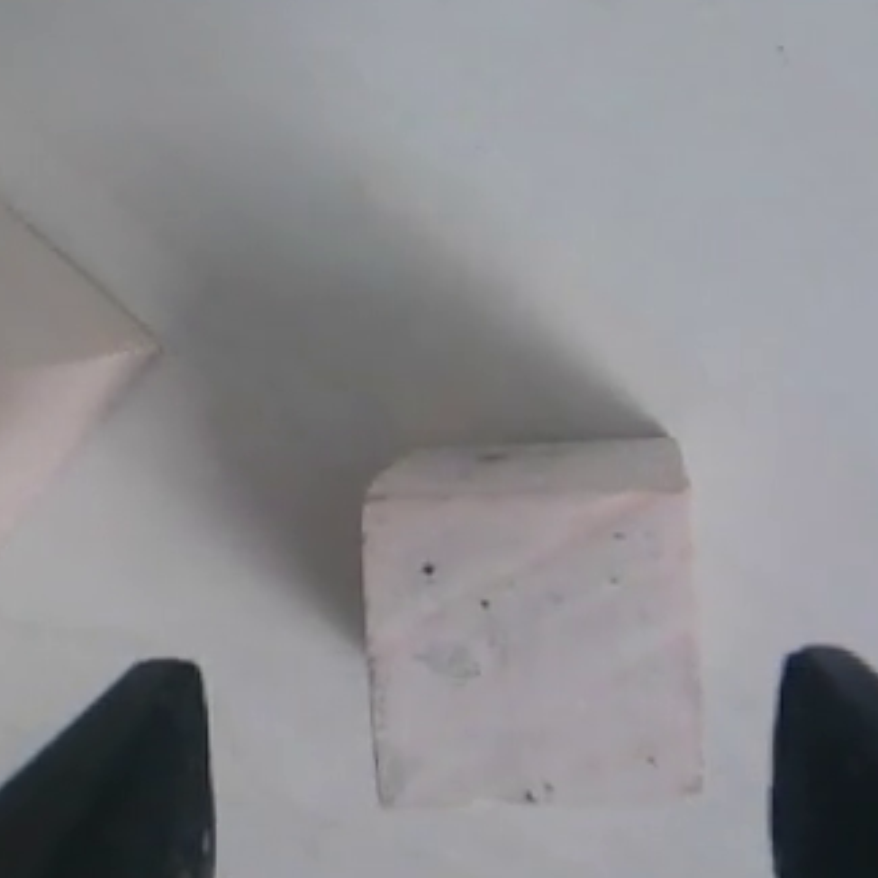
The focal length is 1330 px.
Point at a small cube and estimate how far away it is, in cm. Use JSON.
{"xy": [530, 598], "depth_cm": 15.9}
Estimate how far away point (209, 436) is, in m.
0.20
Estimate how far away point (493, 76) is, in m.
0.20
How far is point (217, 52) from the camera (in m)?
0.20
